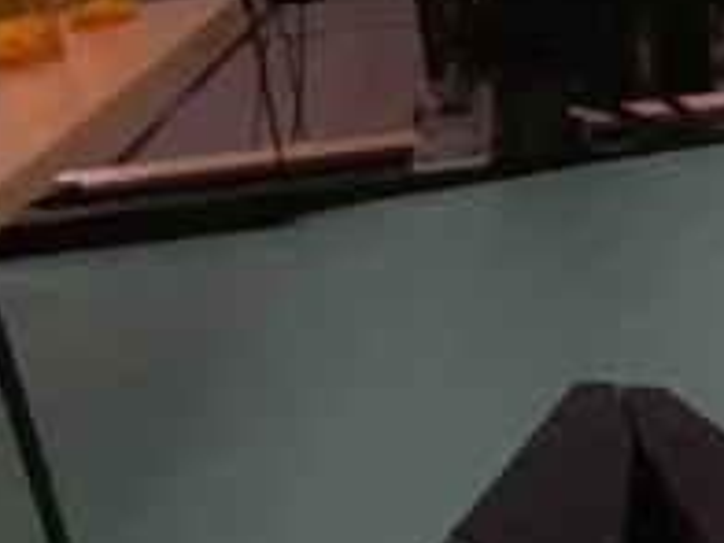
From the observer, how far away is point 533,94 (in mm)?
751

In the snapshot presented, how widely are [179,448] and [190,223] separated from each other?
285mm

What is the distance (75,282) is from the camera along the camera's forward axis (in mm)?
740

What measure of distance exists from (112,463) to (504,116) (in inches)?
14.07

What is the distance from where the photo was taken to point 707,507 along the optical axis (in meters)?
0.078

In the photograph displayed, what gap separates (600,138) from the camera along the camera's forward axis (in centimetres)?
78.6

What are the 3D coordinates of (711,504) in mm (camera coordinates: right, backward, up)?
(23, -78, -16)

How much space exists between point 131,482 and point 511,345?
17.6cm

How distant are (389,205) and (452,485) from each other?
13.33 inches

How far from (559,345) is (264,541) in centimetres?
17.1

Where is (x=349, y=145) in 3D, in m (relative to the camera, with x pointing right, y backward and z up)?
(-0.006, -0.851, 0.089)

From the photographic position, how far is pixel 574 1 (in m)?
0.724

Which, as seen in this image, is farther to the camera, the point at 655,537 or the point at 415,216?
the point at 415,216

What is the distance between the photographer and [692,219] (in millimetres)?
649

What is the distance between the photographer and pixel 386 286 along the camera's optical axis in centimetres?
64.4

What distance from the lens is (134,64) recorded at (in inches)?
21.40

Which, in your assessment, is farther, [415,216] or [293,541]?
[415,216]

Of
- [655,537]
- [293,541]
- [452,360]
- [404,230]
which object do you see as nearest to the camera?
[655,537]

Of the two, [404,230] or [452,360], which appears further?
[404,230]

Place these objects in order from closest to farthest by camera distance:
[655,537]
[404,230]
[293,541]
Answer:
[655,537] → [293,541] → [404,230]

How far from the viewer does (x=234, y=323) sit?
0.634 metres

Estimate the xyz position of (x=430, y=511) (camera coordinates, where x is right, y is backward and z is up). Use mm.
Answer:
(26, -436, -86)
